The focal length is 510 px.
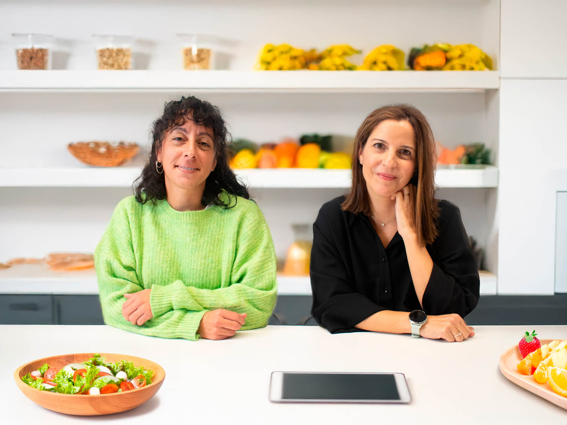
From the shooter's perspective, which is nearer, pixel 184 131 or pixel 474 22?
pixel 184 131

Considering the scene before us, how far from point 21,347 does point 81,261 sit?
158 cm

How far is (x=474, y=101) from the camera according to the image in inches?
106

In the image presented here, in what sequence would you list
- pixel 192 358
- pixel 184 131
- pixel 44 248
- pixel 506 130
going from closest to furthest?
pixel 192 358
pixel 184 131
pixel 506 130
pixel 44 248

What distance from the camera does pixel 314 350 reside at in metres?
1.17

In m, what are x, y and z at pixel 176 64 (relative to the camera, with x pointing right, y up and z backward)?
(-0.56, 0.78, -2.71)

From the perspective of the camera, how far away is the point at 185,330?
127 centimetres

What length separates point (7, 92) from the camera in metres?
2.77

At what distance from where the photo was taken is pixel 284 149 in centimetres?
262

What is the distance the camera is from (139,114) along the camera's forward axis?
9.10 ft

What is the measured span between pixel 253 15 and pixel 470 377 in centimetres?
221

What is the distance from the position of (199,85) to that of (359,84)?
0.75 m

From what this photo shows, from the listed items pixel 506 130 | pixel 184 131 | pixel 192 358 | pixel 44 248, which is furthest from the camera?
pixel 44 248

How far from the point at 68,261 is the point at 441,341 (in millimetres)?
2114

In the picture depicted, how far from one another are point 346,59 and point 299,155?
0.55 meters

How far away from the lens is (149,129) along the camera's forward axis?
2719 mm

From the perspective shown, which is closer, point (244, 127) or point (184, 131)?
point (184, 131)

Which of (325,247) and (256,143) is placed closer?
(325,247)

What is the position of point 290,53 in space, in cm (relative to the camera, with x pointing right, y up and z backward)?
(4, 77, -247)

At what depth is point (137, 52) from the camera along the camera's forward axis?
2.71 metres

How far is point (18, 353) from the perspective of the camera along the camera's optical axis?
1164mm

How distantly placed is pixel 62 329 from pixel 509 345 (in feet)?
3.67

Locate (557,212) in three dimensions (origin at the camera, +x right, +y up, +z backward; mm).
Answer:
(1294, 1, -2388)
